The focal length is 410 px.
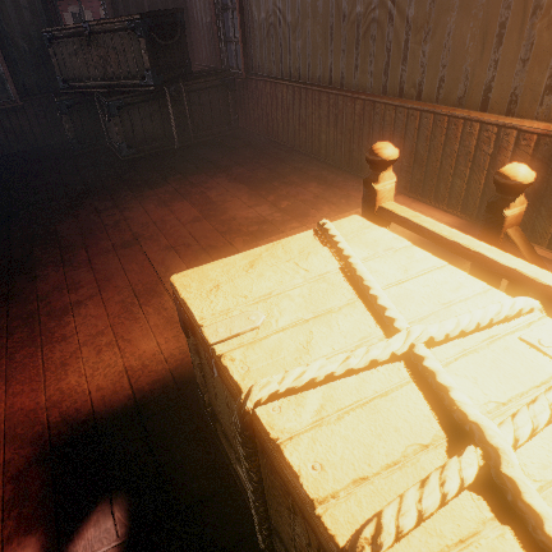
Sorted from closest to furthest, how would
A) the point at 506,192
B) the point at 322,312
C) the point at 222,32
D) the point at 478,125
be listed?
1. the point at 322,312
2. the point at 506,192
3. the point at 478,125
4. the point at 222,32

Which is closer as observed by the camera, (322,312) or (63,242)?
(322,312)

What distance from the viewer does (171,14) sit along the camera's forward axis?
19.3 ft

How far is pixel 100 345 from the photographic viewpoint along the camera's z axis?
268 centimetres

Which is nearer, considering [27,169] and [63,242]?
[63,242]

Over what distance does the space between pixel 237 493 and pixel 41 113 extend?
7.96 m

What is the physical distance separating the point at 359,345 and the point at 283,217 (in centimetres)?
297

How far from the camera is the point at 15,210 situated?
488 cm

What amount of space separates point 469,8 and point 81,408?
12.7 ft

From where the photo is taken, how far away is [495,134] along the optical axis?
339 cm

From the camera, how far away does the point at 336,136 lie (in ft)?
16.6

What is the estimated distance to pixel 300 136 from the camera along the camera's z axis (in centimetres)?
574

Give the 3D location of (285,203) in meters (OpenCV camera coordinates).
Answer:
(0.08, -0.75, 4.44)

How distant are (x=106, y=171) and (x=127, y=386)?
14.5ft

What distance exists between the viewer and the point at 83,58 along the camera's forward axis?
20.0 ft

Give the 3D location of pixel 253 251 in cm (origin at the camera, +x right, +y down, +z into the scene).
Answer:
(-11, -11, 184)

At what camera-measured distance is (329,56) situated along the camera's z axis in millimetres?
4820

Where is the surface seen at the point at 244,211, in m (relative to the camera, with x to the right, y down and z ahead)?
(-0.35, -0.67, 4.35)

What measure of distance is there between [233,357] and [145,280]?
2.29 m

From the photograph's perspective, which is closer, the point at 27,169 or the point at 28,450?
the point at 28,450

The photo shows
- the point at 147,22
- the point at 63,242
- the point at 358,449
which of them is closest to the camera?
the point at 358,449

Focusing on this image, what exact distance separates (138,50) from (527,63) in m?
4.71

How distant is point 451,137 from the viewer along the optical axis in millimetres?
3725
